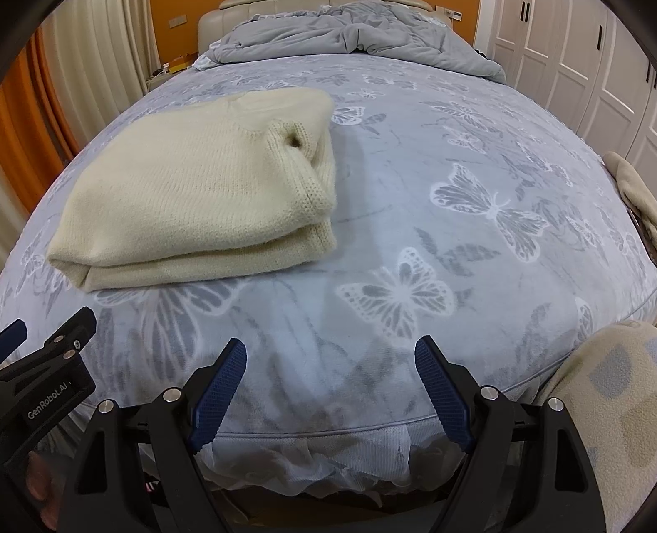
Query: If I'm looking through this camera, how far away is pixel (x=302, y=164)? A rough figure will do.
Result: About 13 cm.
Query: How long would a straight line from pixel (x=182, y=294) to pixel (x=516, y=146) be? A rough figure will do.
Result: About 51 cm.
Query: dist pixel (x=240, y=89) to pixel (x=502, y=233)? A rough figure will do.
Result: About 57 cm.
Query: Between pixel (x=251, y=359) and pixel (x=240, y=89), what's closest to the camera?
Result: Pixel (x=251, y=359).
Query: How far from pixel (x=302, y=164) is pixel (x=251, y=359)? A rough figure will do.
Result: About 11 cm.
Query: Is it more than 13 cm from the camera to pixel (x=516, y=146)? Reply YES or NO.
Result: YES.
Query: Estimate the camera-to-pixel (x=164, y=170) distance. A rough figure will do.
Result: About 15 cm.
